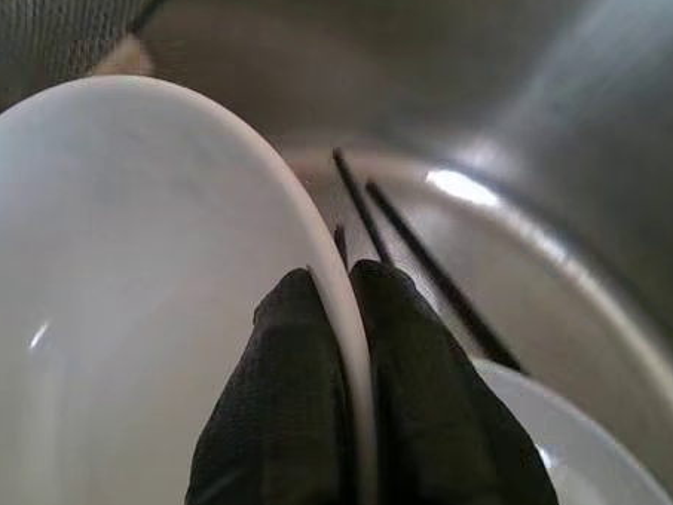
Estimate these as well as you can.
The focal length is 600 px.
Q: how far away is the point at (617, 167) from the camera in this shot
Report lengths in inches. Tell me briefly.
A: Around 10.7 inches.
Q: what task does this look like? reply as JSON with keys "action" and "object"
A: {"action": "grasping by the rim", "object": "white dish"}
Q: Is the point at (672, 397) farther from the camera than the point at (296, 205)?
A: Yep.
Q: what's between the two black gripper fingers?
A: The rim of a large white dish is between the two fingers.
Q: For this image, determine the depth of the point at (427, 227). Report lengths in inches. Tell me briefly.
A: About 11.6 inches from the camera.
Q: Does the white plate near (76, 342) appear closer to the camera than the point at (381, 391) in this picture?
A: Nope.
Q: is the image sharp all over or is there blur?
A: It's soft overall, with the background metal noticeably blurry.
